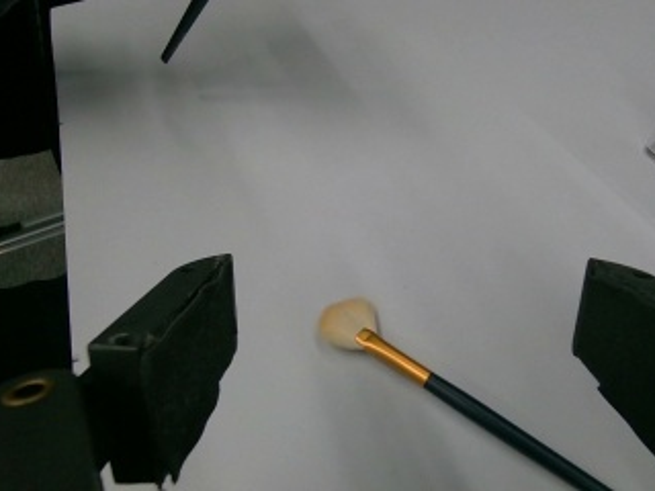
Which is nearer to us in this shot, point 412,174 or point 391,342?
Point 391,342.
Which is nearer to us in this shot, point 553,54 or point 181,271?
Point 181,271.
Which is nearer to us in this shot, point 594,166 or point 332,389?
Point 332,389.
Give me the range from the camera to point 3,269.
Maybe 1.058 m.
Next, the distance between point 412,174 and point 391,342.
Best guess: 0.107 m.
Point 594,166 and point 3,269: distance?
I'd say 1.207 m.
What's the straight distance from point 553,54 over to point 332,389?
I'd say 0.287 m.
